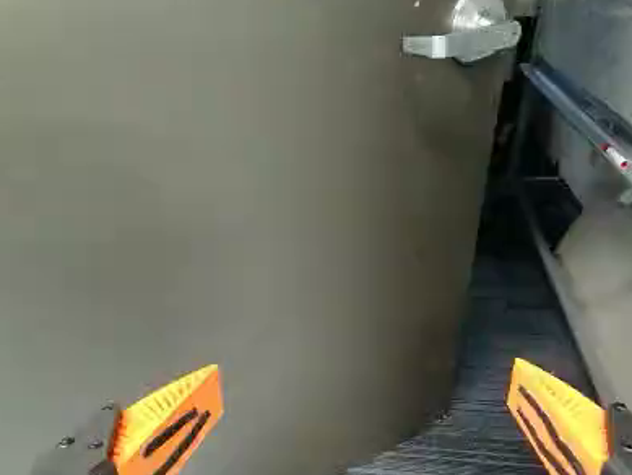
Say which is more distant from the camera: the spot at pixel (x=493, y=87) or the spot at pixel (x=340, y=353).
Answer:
the spot at pixel (x=340, y=353)
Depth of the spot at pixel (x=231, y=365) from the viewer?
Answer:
67.0 centimetres
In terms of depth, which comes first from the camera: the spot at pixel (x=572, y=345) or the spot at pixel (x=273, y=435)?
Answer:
the spot at pixel (x=273, y=435)
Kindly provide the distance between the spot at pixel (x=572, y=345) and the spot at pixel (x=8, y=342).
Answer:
144.8 centimetres
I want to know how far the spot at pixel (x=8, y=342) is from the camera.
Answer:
52.1 centimetres
